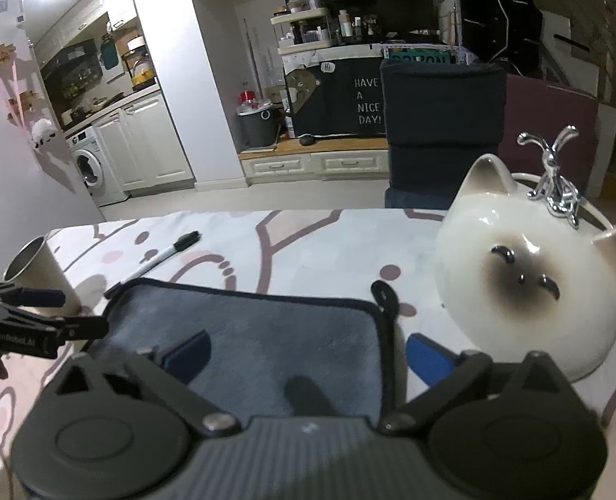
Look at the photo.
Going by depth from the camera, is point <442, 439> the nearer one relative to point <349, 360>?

yes

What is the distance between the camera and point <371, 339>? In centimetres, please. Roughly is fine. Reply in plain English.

I'd say 21 centimeters.

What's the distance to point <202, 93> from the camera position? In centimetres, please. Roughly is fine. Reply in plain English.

Estimated at 169 centimeters.

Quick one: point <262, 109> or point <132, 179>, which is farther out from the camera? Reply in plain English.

My answer is point <132, 179>.

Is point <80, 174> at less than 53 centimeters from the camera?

no

